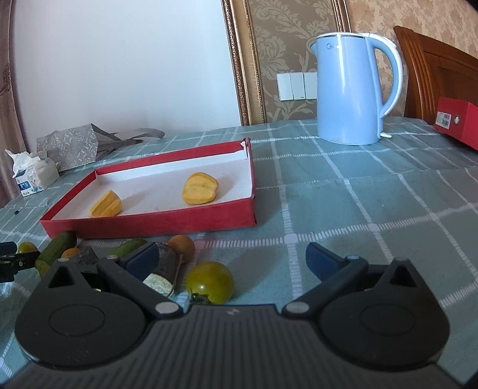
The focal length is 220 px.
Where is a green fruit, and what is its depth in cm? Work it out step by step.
Position in the image: (209, 282)
Edge pixels: (185, 282), (234, 282)
Size in the image = 234 - 185 = 49 px
Real size ≈ 3.4 cm
Depth = focal length · real size / size in the image = 220 · 3.4 / 49 = 15.3 cm
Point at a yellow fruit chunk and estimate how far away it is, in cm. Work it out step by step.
Position in the image: (201, 187)
Edge pixels: (185, 184), (215, 196)
Size in the image = √((215 - 185)² + (196 - 184)²) = 32 px
Real size ≈ 4.1 cm
Depth = focal length · real size / size in the image = 220 · 4.1 / 32 = 28.2 cm
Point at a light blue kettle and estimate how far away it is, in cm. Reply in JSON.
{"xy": [352, 111], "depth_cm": 37.4}
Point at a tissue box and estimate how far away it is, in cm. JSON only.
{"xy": [40, 179], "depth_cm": 46.0}
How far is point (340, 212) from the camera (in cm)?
22.3
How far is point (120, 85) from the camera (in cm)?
74.8
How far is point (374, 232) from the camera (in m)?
0.185
